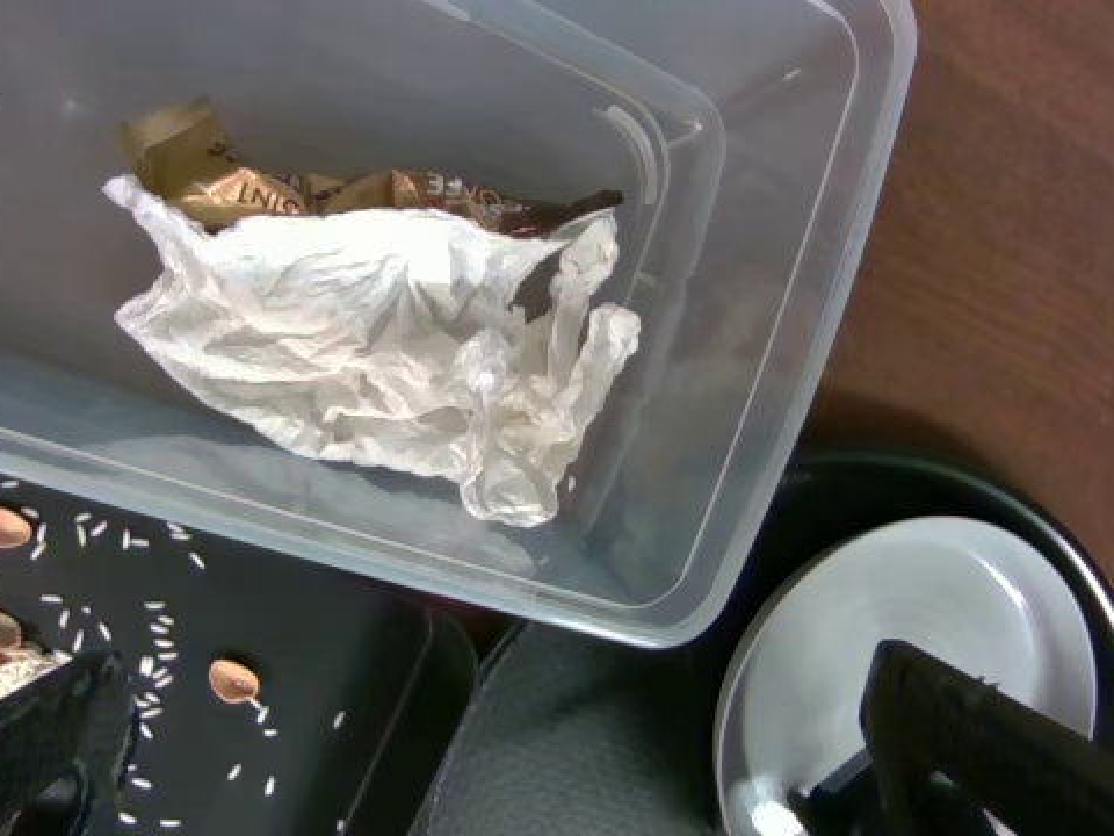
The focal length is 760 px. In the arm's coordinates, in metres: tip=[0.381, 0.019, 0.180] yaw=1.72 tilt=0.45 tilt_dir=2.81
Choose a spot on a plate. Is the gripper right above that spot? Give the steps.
Plate: at (938, 581)
Going straight down, the gripper lands at: (394, 485)
Offset right in the picture ≈ 0.241 m
Offset up in the picture ≈ -0.050 m
Picture right, in the arm's axes = (cos(yaw), sin(yaw)) = (cos(1.72), sin(1.72)) = (-0.149, 0.989)
Picture up, in the arm's axes = (-sin(yaw), cos(yaw)) = (-0.989, -0.149)
Move = offset right × picture right + offset up × picture up = 0.241 × (-0.149, 0.989) + (-0.050) × (-0.989, -0.149) = (0.014, 0.246) m
Goal = tip + move = (0.381, 0.019) + (0.014, 0.246) = (0.395, 0.265) m
Length of the move = √(0.014² + 0.246²) = 0.246 m
Lined up (within 0.02 m)? 0.246 ≥ 0.02, so no
